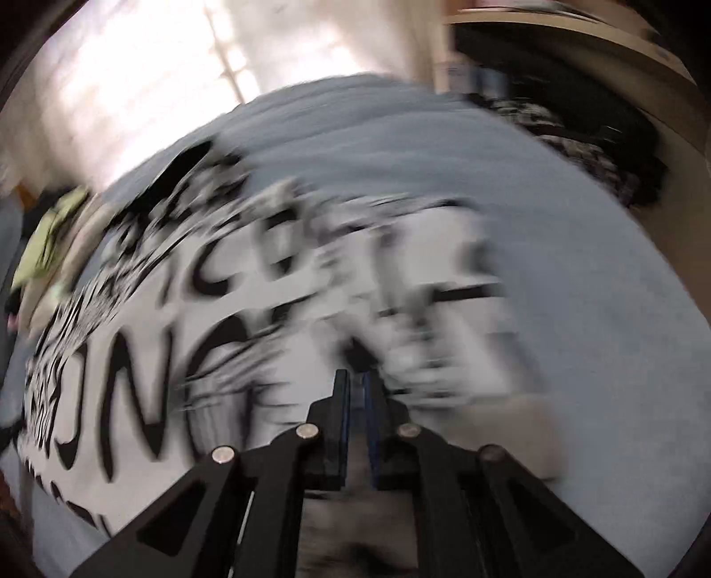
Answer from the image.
* **distance between the surface at column 451, row 317 and the surface at column 378, row 192:** 141 mm.
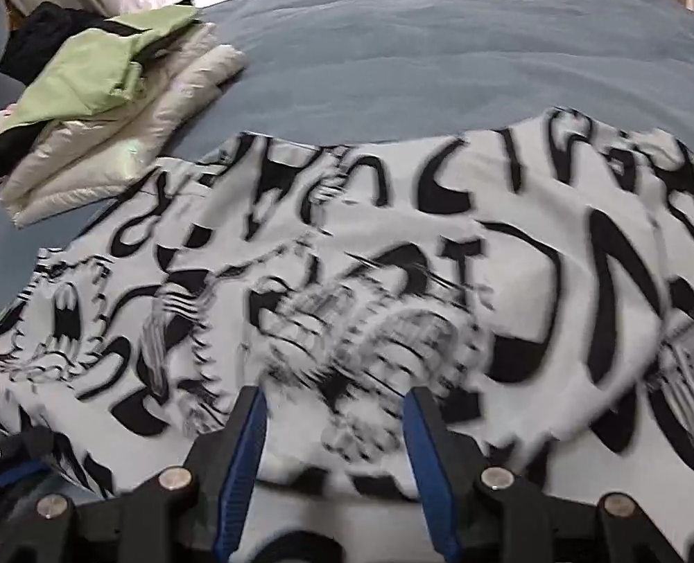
* **distance between the surface at column 550, row 456 and the surface at column 186, row 478:** 158 mm.
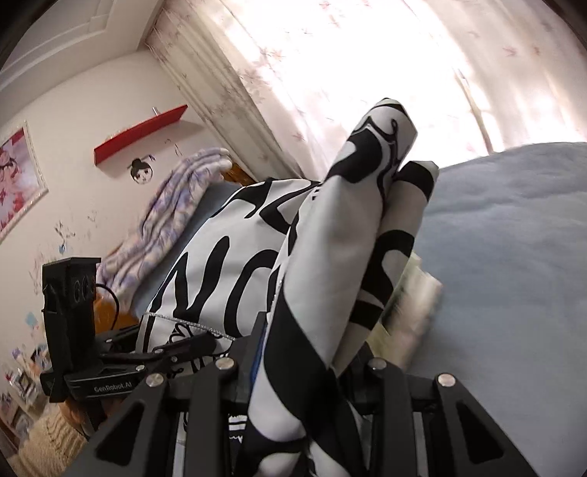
* **distance between the surface at column 265, row 169 and the surface at column 448, row 246:** 1205 mm.
